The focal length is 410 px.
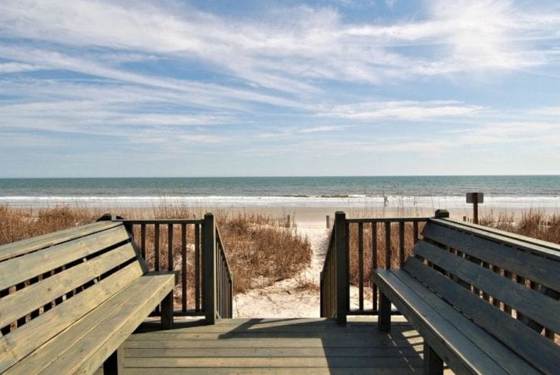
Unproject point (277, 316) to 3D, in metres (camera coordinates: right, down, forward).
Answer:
(-0.04, 1.73, 5.46)

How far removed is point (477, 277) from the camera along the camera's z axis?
272 centimetres

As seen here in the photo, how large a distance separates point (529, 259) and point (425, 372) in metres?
0.94

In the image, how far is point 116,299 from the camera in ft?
10.1

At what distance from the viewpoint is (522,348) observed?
2022 mm

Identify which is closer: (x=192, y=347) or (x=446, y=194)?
(x=192, y=347)

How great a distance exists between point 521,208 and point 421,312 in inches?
954

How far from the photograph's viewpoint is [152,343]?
351 centimetres

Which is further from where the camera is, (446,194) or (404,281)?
(446,194)

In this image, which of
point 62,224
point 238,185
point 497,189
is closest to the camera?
point 62,224

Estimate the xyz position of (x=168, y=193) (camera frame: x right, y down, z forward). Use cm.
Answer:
(-1169, 66, 4246)

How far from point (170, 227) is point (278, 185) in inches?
2157

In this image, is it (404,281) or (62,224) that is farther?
(62,224)

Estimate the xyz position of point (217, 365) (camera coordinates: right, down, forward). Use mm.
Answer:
(-478, 1352, 3086)

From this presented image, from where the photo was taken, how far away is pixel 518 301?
2212mm

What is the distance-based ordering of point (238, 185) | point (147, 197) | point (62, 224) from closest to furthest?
point (62, 224)
point (147, 197)
point (238, 185)

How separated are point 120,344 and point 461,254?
118 inches

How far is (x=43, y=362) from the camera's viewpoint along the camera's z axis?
1987mm

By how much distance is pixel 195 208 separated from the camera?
60.7 feet

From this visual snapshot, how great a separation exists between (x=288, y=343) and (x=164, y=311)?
4.03ft

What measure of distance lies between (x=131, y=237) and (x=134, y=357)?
1.26m

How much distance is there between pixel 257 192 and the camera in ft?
147

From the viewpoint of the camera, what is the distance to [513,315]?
5.01 metres
